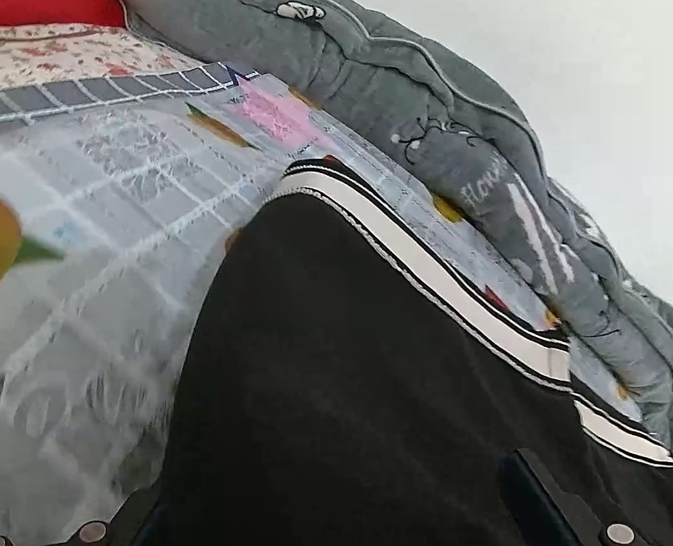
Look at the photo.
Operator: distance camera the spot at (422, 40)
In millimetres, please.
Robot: 524 mm
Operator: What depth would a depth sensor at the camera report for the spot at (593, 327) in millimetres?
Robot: 539 mm
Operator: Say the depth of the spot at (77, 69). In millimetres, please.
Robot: 247 mm
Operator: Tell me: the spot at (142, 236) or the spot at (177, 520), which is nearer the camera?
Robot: The spot at (177, 520)
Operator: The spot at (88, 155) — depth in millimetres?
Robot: 172 mm
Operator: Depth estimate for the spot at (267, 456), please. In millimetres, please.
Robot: 100 mm
